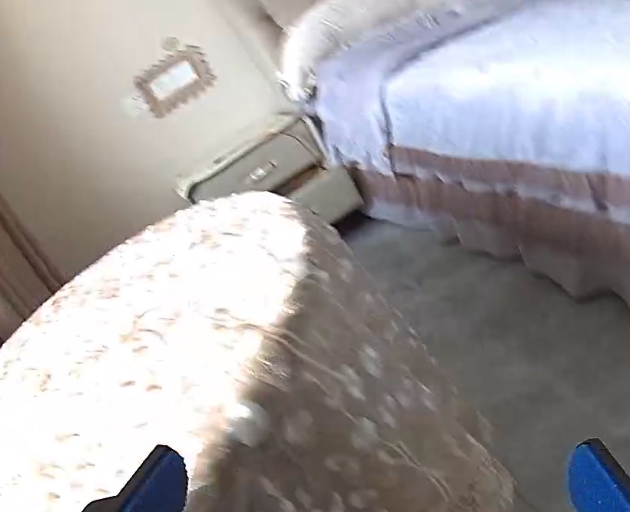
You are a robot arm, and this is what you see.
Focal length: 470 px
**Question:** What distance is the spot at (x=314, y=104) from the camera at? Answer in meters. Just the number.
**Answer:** 1.461

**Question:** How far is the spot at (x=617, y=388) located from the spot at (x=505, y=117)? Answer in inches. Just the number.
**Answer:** 20.7

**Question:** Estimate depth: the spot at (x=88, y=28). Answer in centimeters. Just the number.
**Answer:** 147.2

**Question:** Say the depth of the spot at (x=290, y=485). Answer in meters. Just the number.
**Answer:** 0.252

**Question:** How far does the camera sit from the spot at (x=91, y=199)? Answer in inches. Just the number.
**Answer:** 64.4

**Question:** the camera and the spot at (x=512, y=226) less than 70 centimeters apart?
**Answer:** No.

